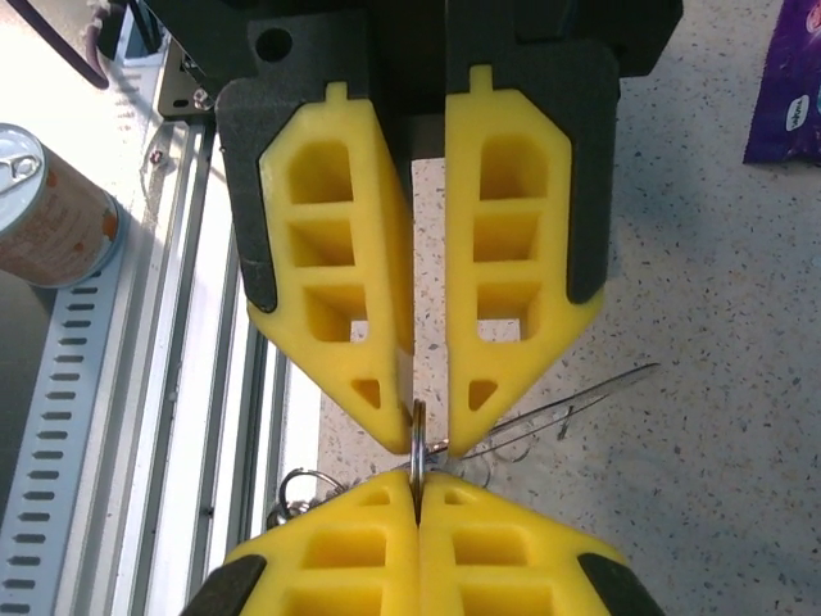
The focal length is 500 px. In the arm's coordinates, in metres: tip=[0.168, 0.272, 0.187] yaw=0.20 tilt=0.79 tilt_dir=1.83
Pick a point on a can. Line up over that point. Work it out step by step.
Can: at (60, 223)
Spot straight below the gripper: (438, 488)
Offset right in the picture ~ -0.206 m
Offset up in the picture ~ 0.139 m
Picture right, in the arm's axes = (cos(yaw), sin(yaw)) = (cos(0.20), sin(0.20)) = (0.980, 0.199)
Picture up, in the arm's axes = (-sin(yaw), cos(yaw)) = (-0.199, 0.980)
Move = offset right * picture right + offset up * picture up = -0.206 * (0.980, 0.199) + 0.139 * (-0.199, 0.980) = (-0.230, 0.095) m
New position = tip + move = (0.168, 0.272) + (-0.230, 0.095) = (-0.062, 0.367) m
Distance to move = sqrt((-0.230)**2 + 0.095**2) = 0.249 m
Lined up to begin with (within 0.02 m)? 0.249 >= 0.02, so no
